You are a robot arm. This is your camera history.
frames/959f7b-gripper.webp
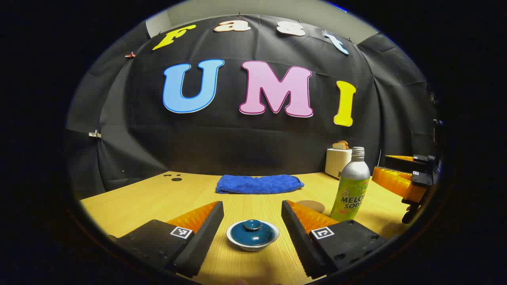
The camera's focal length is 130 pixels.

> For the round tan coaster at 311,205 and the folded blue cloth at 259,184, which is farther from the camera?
The folded blue cloth.
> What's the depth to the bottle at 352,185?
Approximately 5.8 inches.
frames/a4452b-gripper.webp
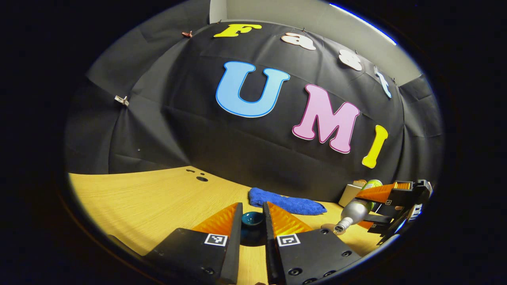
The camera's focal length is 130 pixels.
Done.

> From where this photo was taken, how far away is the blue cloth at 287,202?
Somewhere near 18.1 inches.
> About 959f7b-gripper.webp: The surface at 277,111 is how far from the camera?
It's about 22.3 inches away.
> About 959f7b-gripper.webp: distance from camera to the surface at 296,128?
I'd estimate 23.4 inches.
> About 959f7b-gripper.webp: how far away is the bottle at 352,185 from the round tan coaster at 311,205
8.3 inches
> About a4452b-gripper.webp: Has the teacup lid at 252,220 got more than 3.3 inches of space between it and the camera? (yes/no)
Yes.
